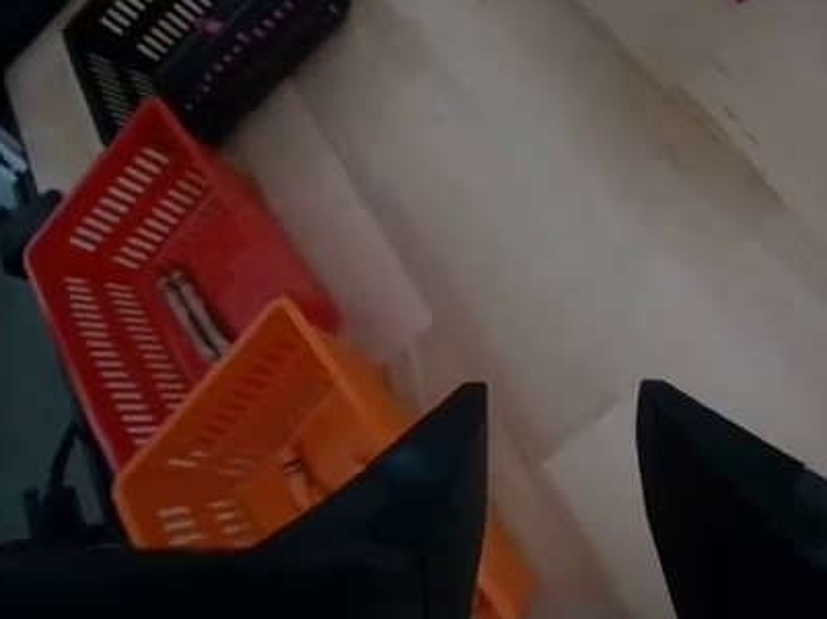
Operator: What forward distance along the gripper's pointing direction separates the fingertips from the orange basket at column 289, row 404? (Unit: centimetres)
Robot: Roughly 16.4 cm
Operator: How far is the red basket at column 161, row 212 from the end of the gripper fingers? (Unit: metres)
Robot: Roughly 0.330 m
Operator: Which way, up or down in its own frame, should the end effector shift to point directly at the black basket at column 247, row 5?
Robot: Up
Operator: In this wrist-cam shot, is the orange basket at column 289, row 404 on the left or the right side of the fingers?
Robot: Left
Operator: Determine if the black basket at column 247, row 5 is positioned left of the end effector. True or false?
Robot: True
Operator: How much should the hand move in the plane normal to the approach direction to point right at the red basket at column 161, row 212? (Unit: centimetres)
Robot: Left: 19.8 cm, then down: 3.5 cm
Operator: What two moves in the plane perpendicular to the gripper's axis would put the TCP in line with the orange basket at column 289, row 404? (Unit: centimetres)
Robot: Left: 10.5 cm, then down: 9.7 cm
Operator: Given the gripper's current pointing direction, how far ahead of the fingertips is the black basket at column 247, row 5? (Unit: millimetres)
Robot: Roughly 259 mm
